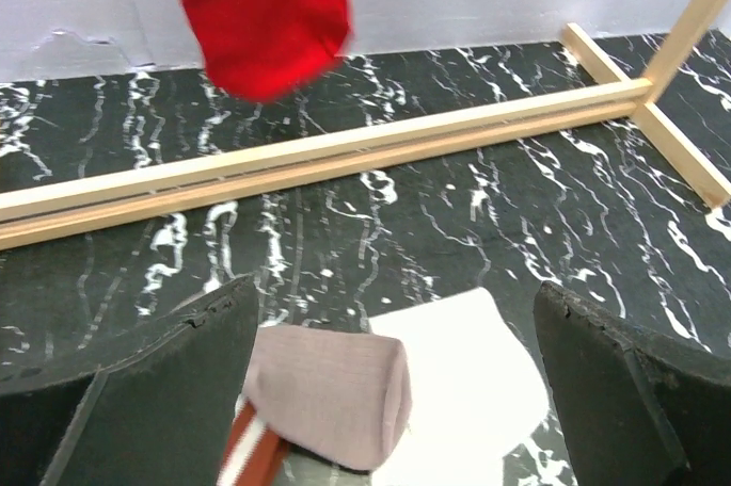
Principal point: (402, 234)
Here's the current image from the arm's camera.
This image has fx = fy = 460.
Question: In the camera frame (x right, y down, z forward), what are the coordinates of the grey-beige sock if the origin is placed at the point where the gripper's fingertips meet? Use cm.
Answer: (-4.5, 7.7, 13.9)

